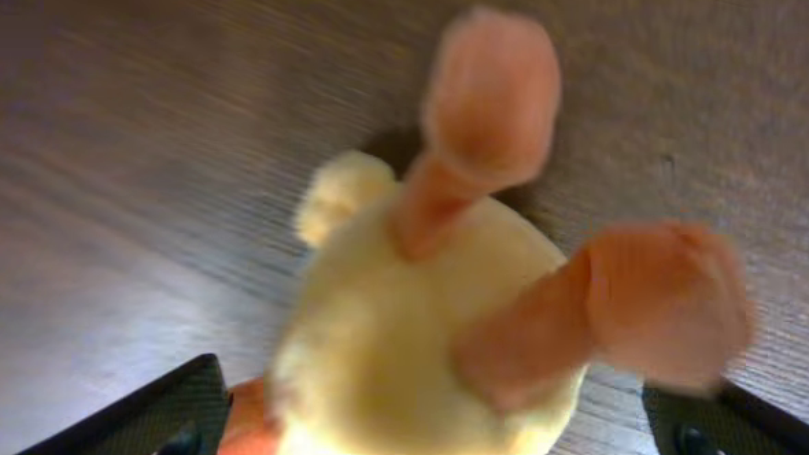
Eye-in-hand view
Getting the fingertips onto the orange-footed yellow duck @ x=398, y=341 requires moving 0.7 cm left, 1.2 cm up and 0.3 cm back.
